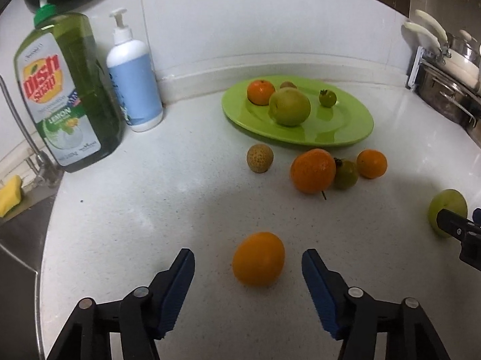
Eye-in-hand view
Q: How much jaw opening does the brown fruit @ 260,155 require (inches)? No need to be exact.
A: ~1 in
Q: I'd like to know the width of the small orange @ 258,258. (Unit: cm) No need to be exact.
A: ~3 cm
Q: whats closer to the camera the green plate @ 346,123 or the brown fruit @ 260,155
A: the brown fruit
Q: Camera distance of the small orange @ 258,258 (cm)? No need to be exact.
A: ~12 cm
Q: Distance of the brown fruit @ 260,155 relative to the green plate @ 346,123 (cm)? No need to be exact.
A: ~16 cm
